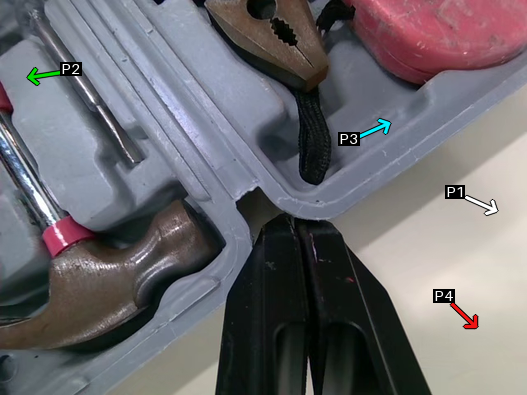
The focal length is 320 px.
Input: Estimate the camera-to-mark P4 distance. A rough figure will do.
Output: Approximately 0.10 m.
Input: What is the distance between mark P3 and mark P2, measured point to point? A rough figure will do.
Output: 0.12 m or so.
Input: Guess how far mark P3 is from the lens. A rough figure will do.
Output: Around 0.09 m.
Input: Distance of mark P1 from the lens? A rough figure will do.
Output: About 0.10 m.
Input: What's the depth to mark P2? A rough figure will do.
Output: Roughly 0.11 m.
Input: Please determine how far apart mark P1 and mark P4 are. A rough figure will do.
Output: Somewhere around 0.04 m.
